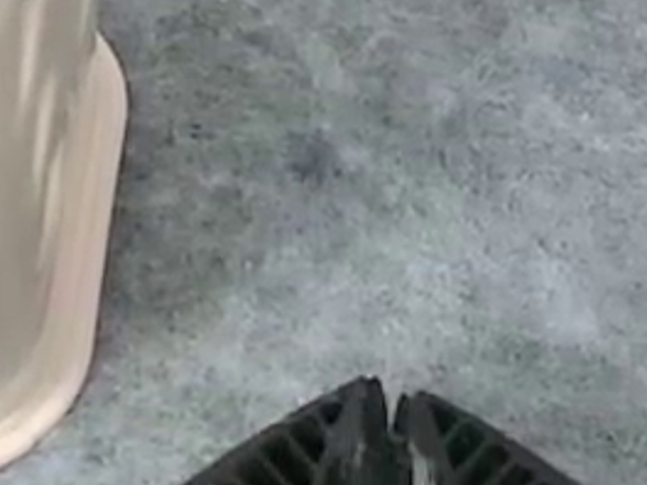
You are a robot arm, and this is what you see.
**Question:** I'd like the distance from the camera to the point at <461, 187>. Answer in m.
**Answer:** 0.182 meters or so.

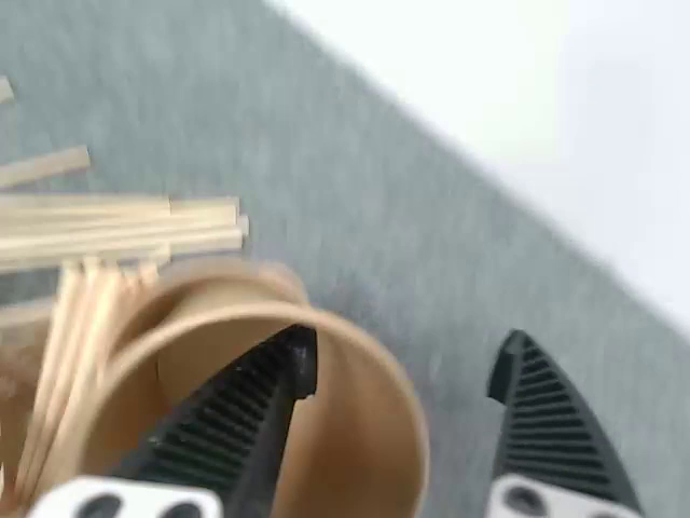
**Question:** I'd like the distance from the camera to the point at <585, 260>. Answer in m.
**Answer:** 0.490 meters or so.

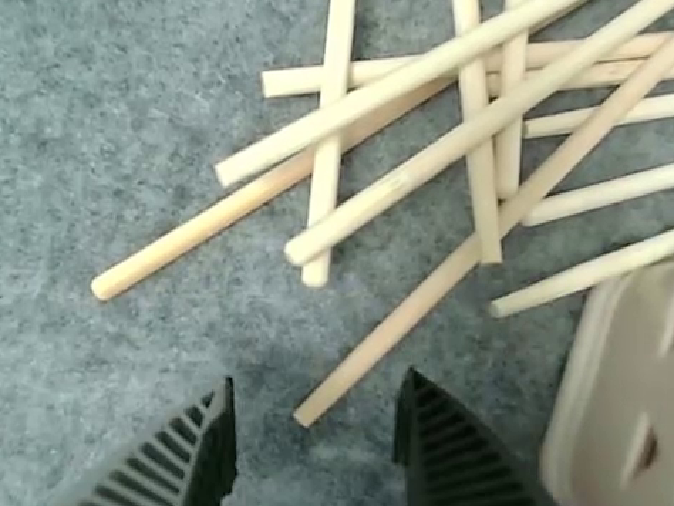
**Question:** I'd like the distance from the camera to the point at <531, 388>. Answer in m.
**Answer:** 0.128 meters or so.

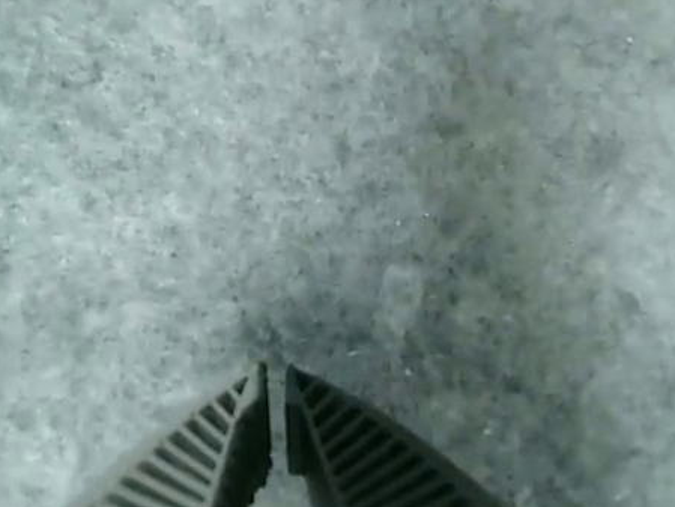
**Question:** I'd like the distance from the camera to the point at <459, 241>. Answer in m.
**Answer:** 0.162 meters or so.

